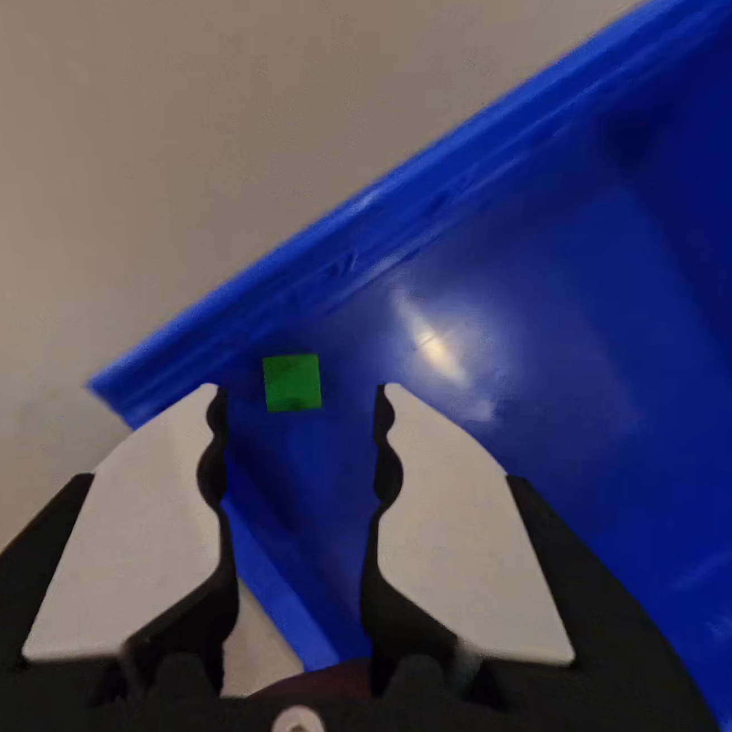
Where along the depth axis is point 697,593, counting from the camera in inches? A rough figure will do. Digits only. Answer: 8
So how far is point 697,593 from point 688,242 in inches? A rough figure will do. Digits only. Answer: 7
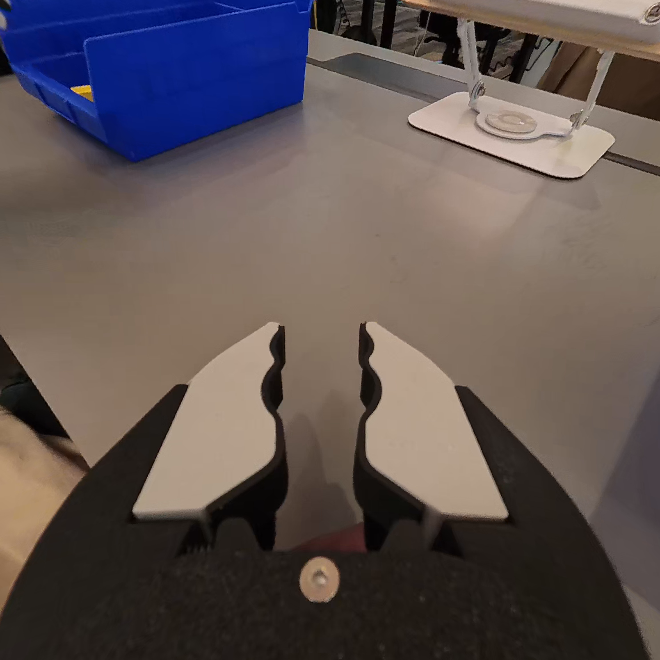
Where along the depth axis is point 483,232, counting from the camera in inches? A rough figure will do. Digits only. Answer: 12
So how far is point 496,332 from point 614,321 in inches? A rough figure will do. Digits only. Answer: 4
